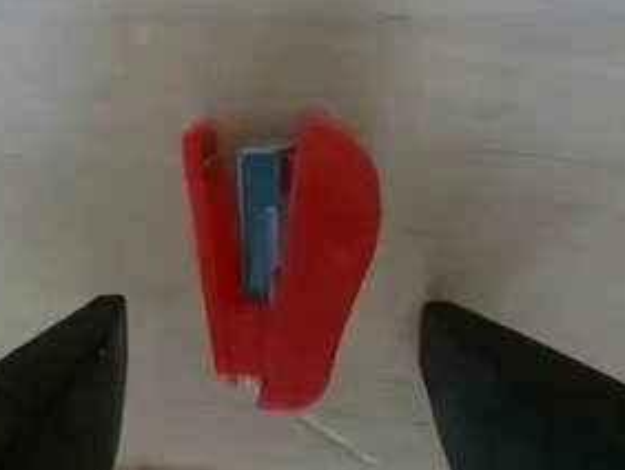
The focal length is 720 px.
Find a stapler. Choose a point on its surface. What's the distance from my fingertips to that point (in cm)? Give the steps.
Where the fingertips would meet: pixel (289, 345), depth ≈ 11.0 cm
Stapler: pixel (278, 264), depth ≈ 9.4 cm
Ahead = object depth - fingertip depth = 9.4 - 11.0 = -1.6 cm
Right of the fingertips ≈ -0.3 cm
Down from the fingertips ≈ -1.3 cm
Straight-line distance = √(ahead² + right² + down²) = √((-1.6)² + (-0.3)² + (-1.3)²) = 2.1 cm
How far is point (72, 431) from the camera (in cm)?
7.9
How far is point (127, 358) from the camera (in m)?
0.105
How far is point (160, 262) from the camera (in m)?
0.101
